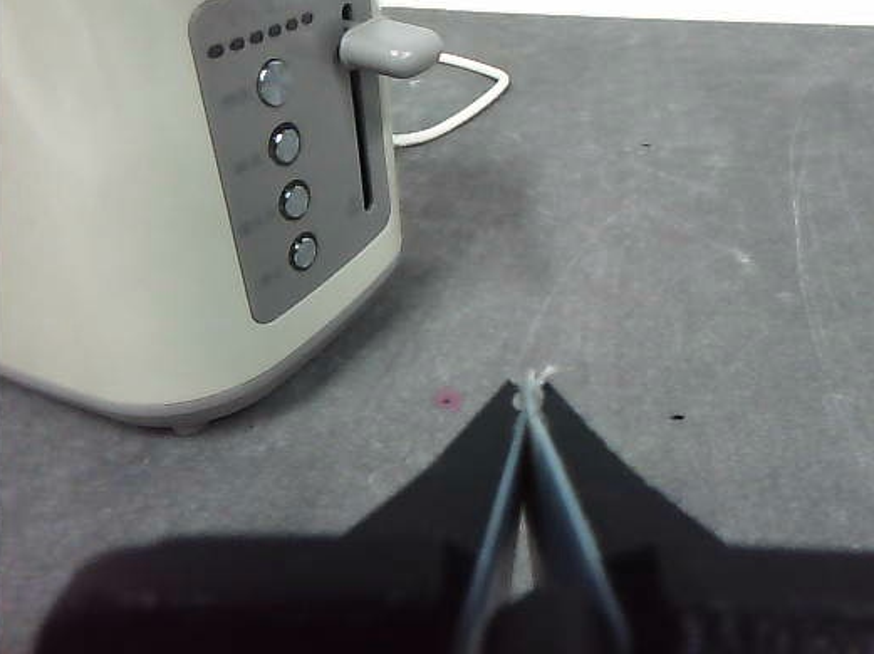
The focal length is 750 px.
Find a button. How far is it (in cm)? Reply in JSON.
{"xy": [275, 79], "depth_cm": 23.7}
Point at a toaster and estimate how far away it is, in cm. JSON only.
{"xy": [197, 213], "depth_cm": 22.9}
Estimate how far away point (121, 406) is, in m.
0.258
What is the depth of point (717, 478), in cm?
27.1
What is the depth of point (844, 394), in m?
0.309
